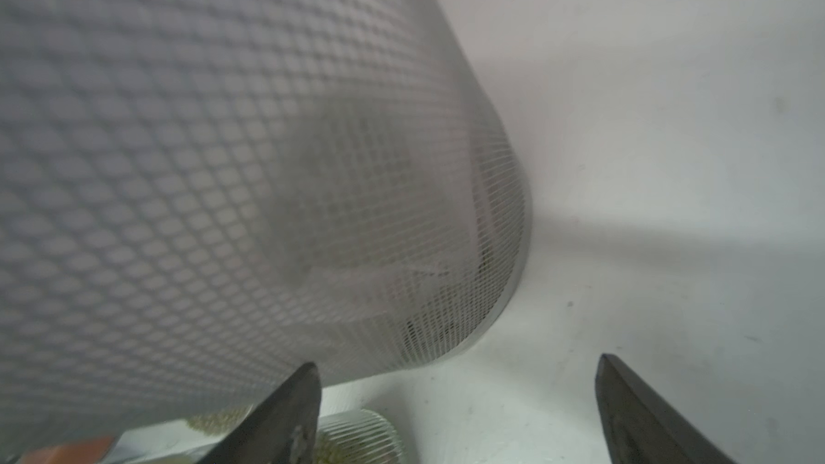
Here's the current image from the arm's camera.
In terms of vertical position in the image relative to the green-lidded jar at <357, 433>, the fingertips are further up.
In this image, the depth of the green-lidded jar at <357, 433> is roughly 0.194 meters.
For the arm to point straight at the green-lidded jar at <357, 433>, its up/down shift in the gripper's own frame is 0.121 meters down.
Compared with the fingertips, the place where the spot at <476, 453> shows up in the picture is lower.
